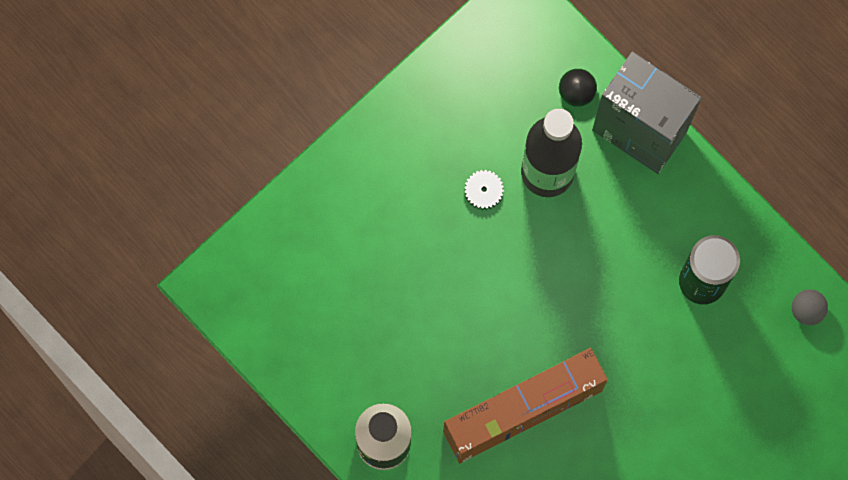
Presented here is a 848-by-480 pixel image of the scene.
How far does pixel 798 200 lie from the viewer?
3.790 meters

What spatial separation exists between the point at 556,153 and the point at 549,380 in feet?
0.797

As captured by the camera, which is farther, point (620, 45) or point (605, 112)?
point (620, 45)

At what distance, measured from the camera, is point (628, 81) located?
9.924 feet

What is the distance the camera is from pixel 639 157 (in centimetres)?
315.9

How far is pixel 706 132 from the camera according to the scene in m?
3.807

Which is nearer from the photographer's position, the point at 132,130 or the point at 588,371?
the point at 588,371

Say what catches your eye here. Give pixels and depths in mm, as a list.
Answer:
- ball [577,87]: 3151 mm

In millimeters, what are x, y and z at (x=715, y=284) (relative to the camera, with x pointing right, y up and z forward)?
(309, -47, 3021)

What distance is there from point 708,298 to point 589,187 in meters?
0.188

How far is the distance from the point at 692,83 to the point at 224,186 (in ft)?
2.101

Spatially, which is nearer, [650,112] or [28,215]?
[650,112]

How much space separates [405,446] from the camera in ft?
9.887

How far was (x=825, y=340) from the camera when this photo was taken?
3.141 m

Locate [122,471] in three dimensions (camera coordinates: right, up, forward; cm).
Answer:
(-39.3, -30.1, 371.5)

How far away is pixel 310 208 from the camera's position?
3166 mm

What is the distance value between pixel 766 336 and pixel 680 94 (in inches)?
12.02

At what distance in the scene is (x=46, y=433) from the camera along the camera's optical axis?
372.4 centimetres
